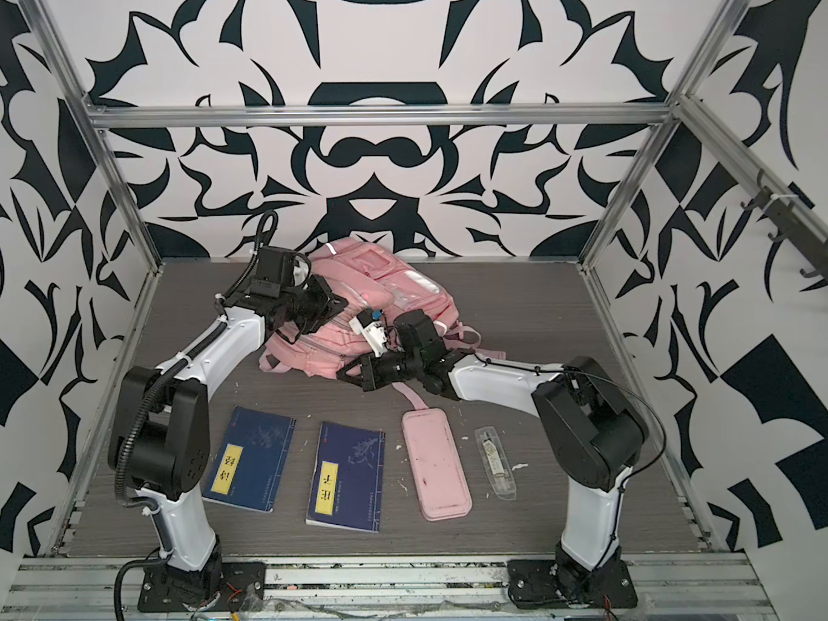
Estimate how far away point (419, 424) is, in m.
0.919
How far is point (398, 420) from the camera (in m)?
0.935
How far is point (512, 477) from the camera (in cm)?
86.7
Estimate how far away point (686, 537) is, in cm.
82.3
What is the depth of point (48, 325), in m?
0.865
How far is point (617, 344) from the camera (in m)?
1.130
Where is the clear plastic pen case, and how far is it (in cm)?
(500, 476), 86.5 cm
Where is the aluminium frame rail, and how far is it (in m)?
(51, 588), 0.767 m
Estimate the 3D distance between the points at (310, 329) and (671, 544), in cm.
74.0
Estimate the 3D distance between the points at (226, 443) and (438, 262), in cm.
73.2
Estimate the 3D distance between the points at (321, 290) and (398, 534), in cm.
45.4
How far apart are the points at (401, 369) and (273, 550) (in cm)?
38.4
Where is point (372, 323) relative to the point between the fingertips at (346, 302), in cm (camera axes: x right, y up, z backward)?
4.9, -3.9, 6.1
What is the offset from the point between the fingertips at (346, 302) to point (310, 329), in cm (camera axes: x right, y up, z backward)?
-6.6, -5.0, 6.4
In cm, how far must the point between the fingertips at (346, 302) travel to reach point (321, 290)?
10.8
